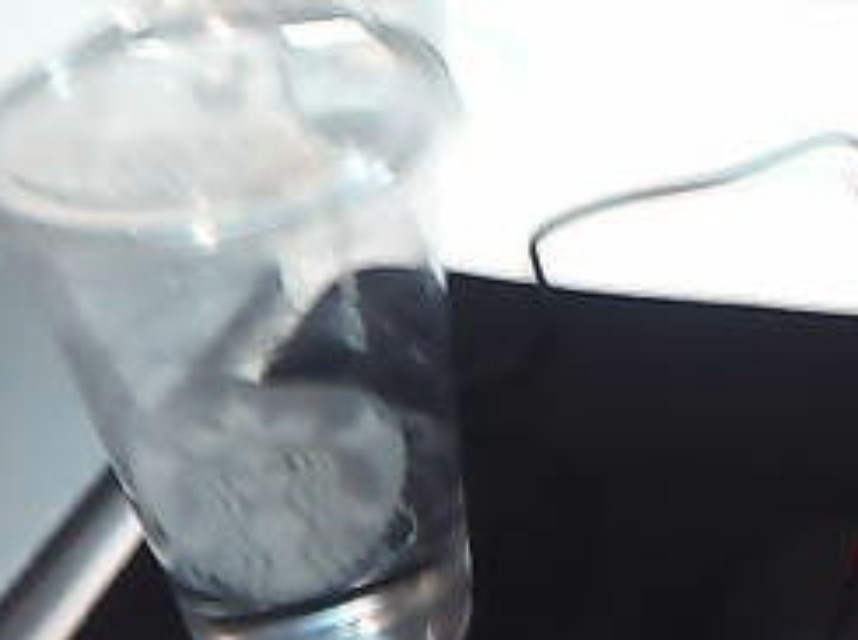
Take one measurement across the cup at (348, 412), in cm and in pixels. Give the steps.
Real span ~ 15.5 cm
Opposite edges: (136, 22), (464, 624)
Apparent span = sqrt((464 - 136)**2 + (624 - 22)**2) = 686 px
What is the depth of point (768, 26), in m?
0.656
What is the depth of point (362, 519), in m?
0.333
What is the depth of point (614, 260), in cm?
52.1
